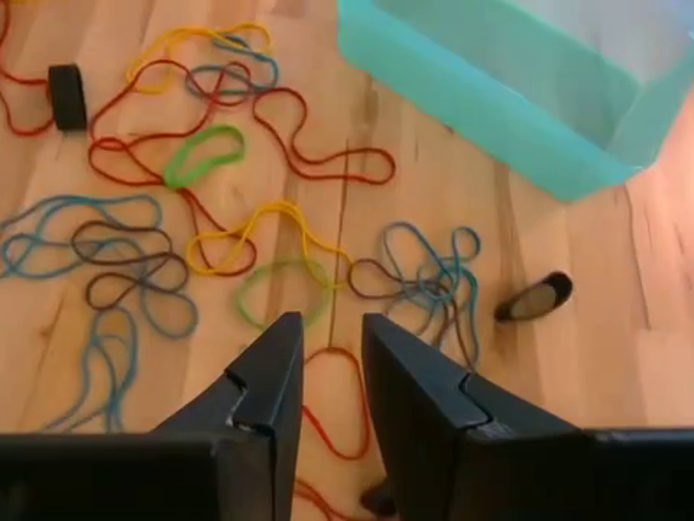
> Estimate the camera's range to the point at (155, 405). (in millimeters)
Approximately 275 mm
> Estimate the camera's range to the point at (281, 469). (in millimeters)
Approximately 64 mm
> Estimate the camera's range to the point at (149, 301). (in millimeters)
Approximately 296 mm
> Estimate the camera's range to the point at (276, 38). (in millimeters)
Approximately 391 mm
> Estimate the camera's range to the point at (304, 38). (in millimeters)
Approximately 396 mm
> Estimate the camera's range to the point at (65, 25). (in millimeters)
Approximately 357 mm
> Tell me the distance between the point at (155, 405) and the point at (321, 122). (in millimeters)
Approximately 239 mm
